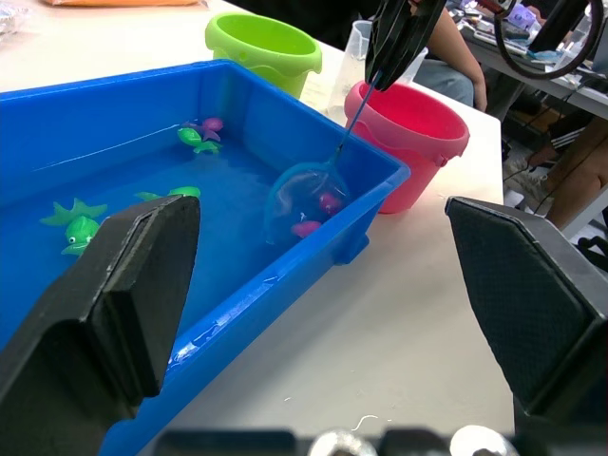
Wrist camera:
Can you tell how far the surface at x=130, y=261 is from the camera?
2.4 in
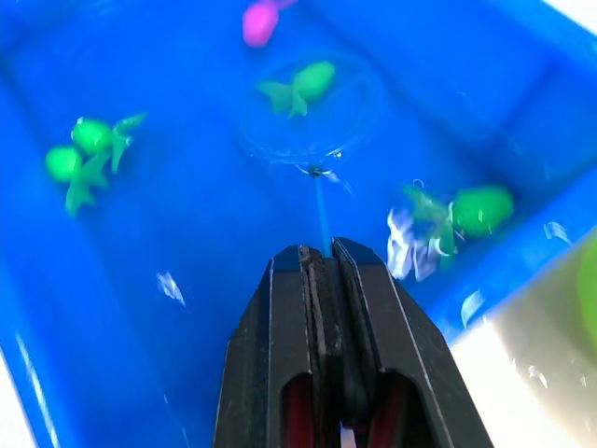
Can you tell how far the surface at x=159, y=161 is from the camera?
7.5 in
